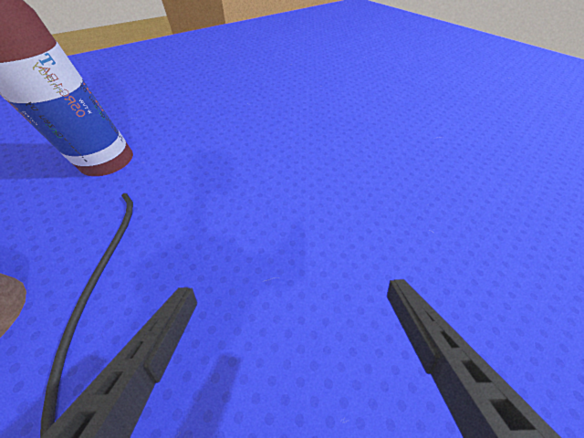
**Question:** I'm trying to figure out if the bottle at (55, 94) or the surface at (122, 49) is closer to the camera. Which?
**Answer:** The bottle at (55, 94)

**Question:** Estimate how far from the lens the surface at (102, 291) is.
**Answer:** 16.7 cm

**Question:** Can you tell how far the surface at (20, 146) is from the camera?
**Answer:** 25.5 cm

